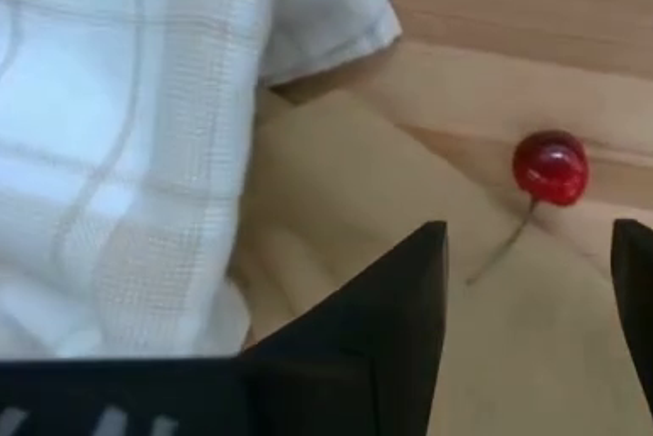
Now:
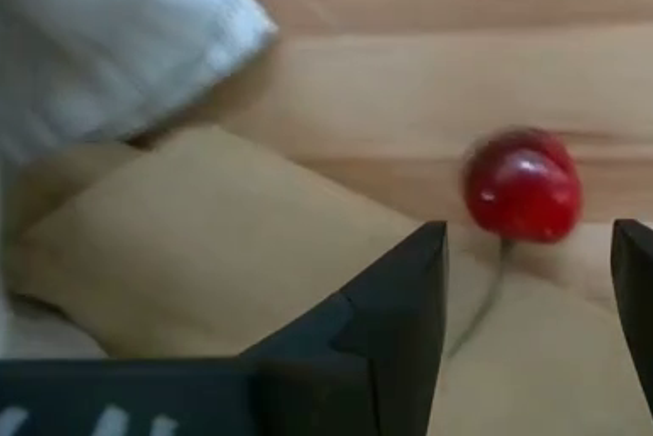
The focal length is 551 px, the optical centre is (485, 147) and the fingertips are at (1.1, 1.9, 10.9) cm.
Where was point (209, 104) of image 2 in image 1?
[339, 74]
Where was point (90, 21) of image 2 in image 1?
[297, 11]
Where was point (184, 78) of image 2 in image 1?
[332, 54]
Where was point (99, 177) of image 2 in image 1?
[272, 116]
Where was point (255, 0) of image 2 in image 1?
[394, 12]
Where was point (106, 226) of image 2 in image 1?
[282, 155]
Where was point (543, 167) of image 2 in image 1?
[569, 158]
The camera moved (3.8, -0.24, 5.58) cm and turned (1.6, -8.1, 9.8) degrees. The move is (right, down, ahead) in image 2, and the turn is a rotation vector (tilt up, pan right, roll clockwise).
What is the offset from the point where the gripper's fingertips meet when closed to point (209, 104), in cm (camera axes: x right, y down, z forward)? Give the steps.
Match in image 1: (339, 74)
Lens distortion: small
Corrected for the turn = (339, 74) rotated by (-1.6, 8.1, -9.8) degrees = (411, 110)
Disparity in x = 411 - 209 = 202 px
Pixels from centre = 411 - 485 = -74 px
Depth = (focal length · move right - pixels from centre · move ahead) / disparity = (551 · 3.8 - (-74) · 5.58) / 202 = (2093.8 - (-412.92)) / 202 = 2506.72 / 202 = 12.4 cm
Right of the camera = (x - centre x) · depth / focal length = (209 - 485) · 12.4 / 551 = -6.2 cm
Down from the camera = (y - centre y) · depth / focal length = (104 - 147) · 12.4 / 551 = -1.0 cm
Offset = (right, down, depth) - fingertips = (-6.2, -1.0, 12.4) - (1.1, 1.9, 10.9) = (-7.3, -2.9, 1.5) cm
Between the fingers? no
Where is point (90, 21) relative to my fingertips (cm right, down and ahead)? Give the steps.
Match in image 1: (297, 11)
Lens distortion: small
Corrected for the turn = (297, 11) rotated by (-1.6, 8.1, -9.8) degrees = (363, 58)
Disparity in x = 363 - 90 = 273 px
Pixels from centre = 363 - 485 = -122 px
Depth = (focal length · move right - pixels from centre · move ahead) / disparity = (551 · 3.8 - (-122) · 5.58) / 273 = (2093.8 - (-680.76)) / 273 = 2774.56 / 273 = 10.2 cm
Right of the camera = (x - centre x) · depth / focal length = (90 - 485) · 10.2 / 551 = -7.3 cm
Down from the camera = (y - centre y) · depth / focal length = (21 - 147) · 10.2 / 551 = -2.3 cm
Offset = (right, down, depth) - fingertips = (-7.3, -2.3, 10.2) - (1.1, 1.9, 10.9) = (-8.4, -4.2, -0.7) cm
Between the fingers? no
